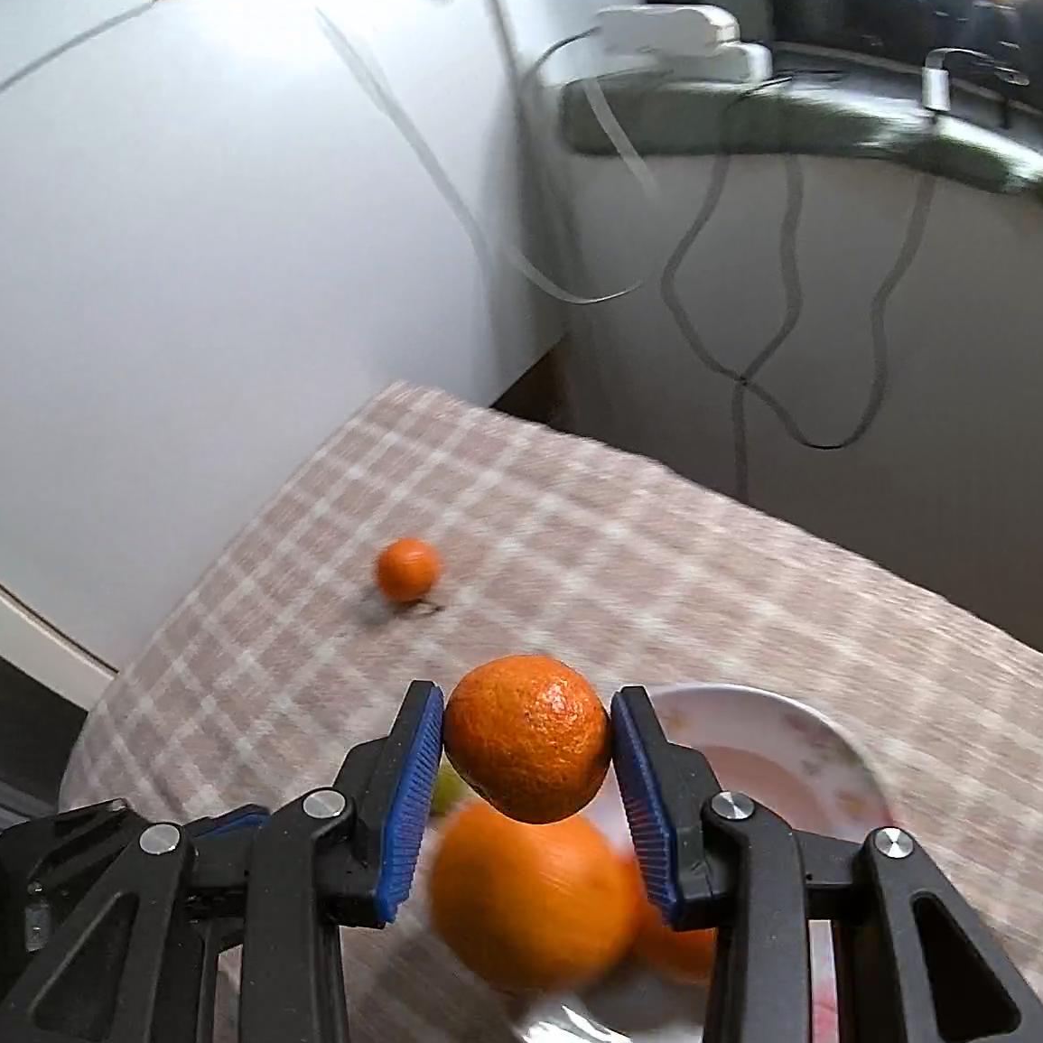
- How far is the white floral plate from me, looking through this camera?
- Approximately 6 inches
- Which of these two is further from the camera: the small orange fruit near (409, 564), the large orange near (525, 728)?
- The small orange fruit
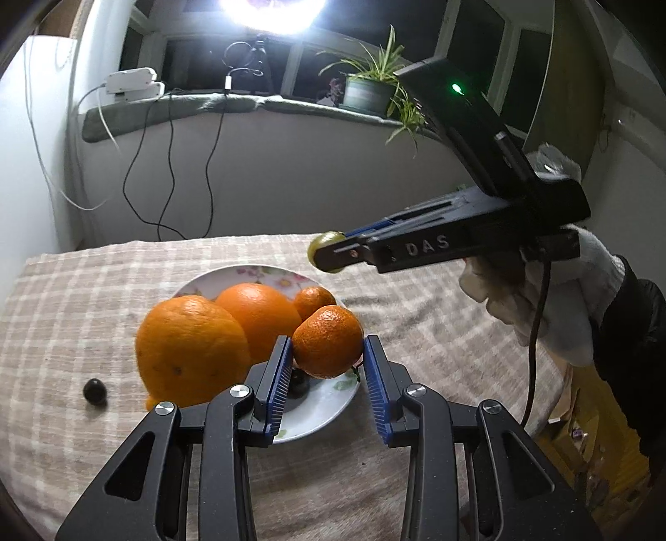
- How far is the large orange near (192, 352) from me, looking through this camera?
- Approximately 4 inches
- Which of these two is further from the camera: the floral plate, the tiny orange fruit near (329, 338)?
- The floral plate
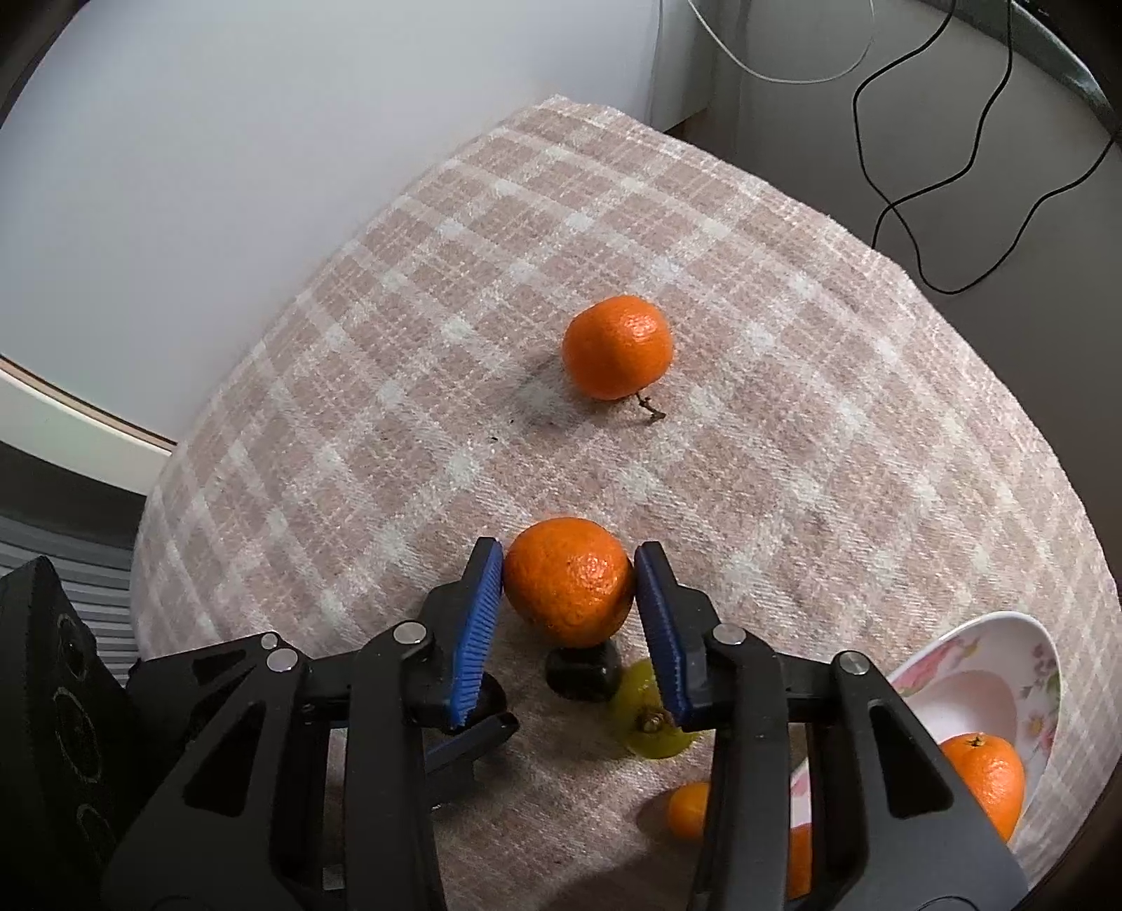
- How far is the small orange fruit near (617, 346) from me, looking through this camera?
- Approximately 5 inches
